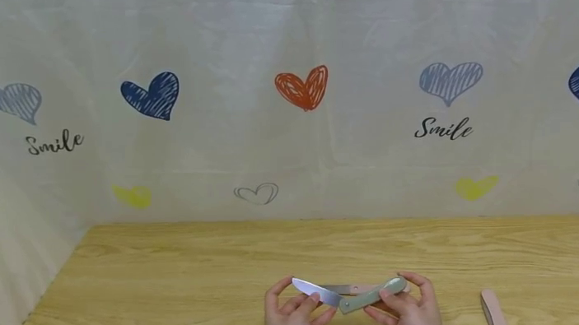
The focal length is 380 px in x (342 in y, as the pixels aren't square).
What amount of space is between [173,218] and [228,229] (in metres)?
0.119

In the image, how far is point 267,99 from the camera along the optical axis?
21.99 inches

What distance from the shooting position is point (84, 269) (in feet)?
2.339

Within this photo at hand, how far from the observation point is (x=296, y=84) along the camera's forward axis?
537mm

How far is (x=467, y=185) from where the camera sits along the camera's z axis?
677 millimetres

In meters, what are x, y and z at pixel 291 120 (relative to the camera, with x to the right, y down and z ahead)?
(0.005, -0.068, 0.582)

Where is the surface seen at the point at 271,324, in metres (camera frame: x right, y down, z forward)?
(-0.023, 0.226, 0.464)

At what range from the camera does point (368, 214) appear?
2.477 feet

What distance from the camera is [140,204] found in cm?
76.5

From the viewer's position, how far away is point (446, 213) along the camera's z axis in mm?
748

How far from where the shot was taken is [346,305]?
497 mm

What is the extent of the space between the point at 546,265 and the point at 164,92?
70.8cm

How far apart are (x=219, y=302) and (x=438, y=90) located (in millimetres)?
505

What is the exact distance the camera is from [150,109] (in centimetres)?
58.3

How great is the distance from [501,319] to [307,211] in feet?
1.286

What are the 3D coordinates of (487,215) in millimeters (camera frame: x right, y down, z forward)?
(408, 120, 745)

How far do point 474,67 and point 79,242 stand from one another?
77.8 centimetres
